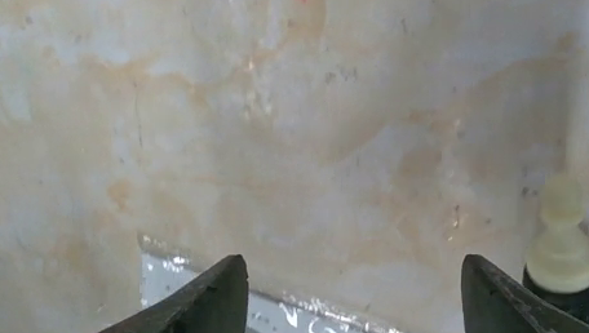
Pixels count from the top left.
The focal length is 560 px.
the surface at x=53, y=125 camera range	24 centimeters
the surface at x=527, y=332 camera range	9 centimeters
the surface at x=79, y=165 camera range	24 centimeters
the surface at x=255, y=309 camera range	23 centimeters
the surface at x=252, y=218 camera range	21 centimeters
